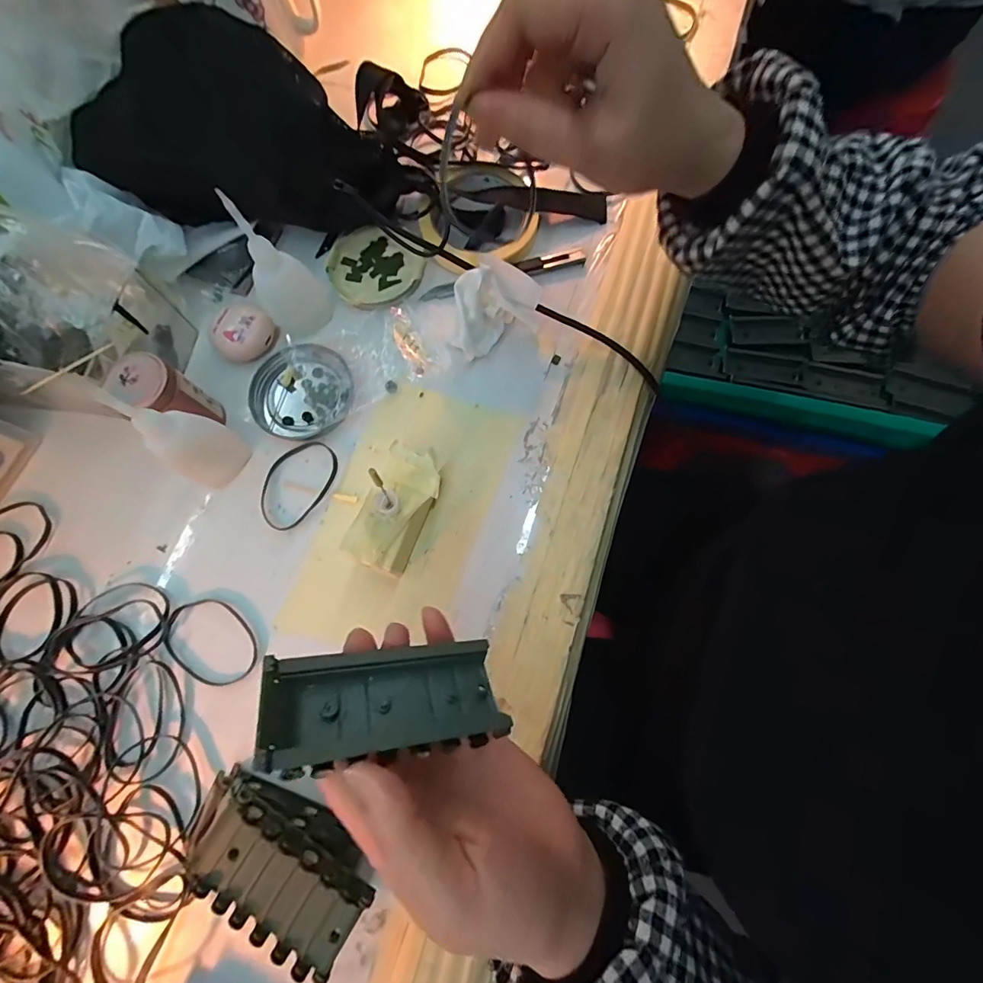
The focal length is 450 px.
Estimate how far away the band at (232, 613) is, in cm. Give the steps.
Opposite edges: (163, 642), (257, 642)
Real size ~ 6.4 cm
Apparent size = 257 - 163 = 94 px
Depth = focal length * real size / apparent size = 450 * 6.4 / 94 = 30.6 cm
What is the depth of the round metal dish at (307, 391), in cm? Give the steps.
Opposite edges: (248, 391), (354, 391)
Real size ~ 8.3 cm
Apparent size = 354 - 248 = 106 px
Depth = focal length * real size / apparent size = 450 * 8.3 / 106 = 35.2 cm
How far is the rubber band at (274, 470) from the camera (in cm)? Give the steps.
Opposite edges: (329, 446), (264, 521)
Real size ~ 7.3 cm
Apparent size = sqrt((329 - 264)**2 + (521 - 446)**2) = 99 px
Depth = focal length * real size / apparent size = 450 * 7.3 / 99 = 33.2 cm
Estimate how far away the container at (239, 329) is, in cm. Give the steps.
Opposite edges: (221, 310), (262, 356)
Real size ~ 4.9 cm
Apparent size = sqrt((262 - 221)**2 + (356 - 310)**2) = 62 px
Depth = focal length * real size / apparent size = 450 * 4.9 / 62 = 35.6 cm
